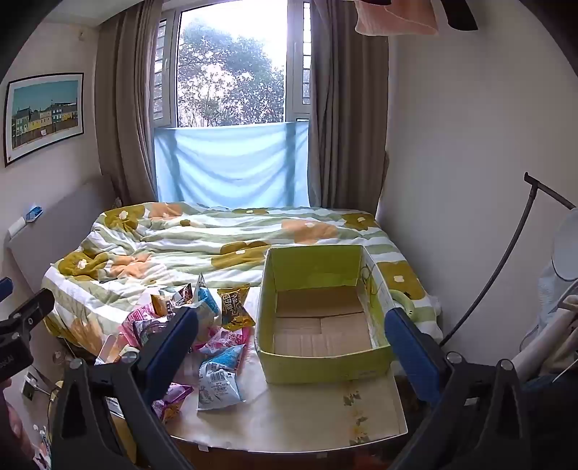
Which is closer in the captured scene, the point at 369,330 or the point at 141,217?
the point at 369,330

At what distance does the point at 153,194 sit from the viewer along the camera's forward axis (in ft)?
4.756

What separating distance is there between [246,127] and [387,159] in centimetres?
103.7

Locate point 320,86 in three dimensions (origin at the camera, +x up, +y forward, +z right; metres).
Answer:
(1.006, 1.116, 0.191)

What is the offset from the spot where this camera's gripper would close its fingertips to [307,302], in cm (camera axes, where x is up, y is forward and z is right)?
(-10.8, 43.4, 4.4)

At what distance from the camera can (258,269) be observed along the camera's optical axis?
946 millimetres

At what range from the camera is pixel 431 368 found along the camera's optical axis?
6.2cm

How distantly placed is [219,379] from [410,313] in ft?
2.257

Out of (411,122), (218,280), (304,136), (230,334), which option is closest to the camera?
(230,334)

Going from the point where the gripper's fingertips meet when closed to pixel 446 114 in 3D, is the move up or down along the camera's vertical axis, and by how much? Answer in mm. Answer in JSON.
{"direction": "up", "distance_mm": 648}

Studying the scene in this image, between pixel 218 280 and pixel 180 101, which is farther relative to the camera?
pixel 180 101

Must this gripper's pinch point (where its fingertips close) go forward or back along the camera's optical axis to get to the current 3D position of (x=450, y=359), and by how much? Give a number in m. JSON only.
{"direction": "back", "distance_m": 0.068}

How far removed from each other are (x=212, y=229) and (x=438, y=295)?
1252 mm

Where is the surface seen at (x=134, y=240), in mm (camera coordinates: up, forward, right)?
(41, 1115, -958)

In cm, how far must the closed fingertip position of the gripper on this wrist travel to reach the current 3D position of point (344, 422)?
34.1

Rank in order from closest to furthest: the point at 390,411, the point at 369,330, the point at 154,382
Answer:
1. the point at 154,382
2. the point at 390,411
3. the point at 369,330

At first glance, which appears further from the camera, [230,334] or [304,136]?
[304,136]

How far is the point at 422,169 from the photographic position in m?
0.980

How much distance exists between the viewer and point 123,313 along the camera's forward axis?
707mm

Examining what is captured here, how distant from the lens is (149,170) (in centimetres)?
135.6

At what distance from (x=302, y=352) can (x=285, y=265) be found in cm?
22.9

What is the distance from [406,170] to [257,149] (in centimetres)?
105.2

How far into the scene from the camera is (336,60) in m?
1.015

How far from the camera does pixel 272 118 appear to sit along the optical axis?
1.445 meters

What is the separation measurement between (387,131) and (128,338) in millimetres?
1705

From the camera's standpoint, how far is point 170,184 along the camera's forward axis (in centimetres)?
158.8

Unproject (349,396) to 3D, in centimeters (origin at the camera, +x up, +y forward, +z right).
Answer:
(-28.8, 34.5, 11.3)
